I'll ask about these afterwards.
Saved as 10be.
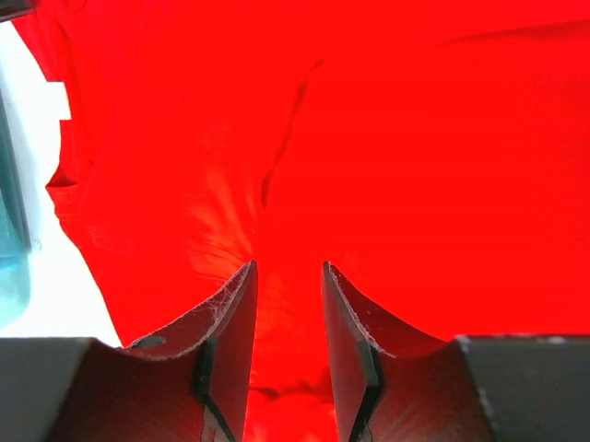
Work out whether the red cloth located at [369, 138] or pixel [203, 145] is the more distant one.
pixel [203, 145]

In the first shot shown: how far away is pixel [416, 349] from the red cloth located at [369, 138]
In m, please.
0.126m

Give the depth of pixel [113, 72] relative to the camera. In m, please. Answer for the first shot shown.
0.238m

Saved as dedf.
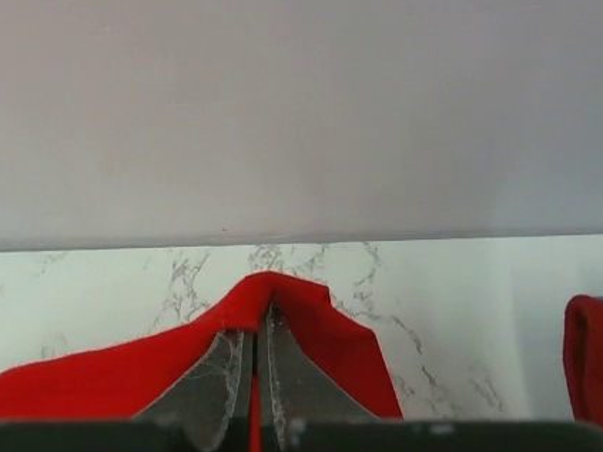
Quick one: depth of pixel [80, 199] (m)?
0.241m

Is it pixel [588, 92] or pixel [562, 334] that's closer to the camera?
pixel [588, 92]

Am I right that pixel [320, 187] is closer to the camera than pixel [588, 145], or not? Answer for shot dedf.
no

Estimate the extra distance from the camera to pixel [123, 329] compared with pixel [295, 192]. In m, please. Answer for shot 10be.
0.114m

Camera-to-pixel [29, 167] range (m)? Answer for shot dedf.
0.228m

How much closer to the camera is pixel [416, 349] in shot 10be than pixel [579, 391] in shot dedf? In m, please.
0.065m

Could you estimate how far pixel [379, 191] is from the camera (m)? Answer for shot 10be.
0.179m

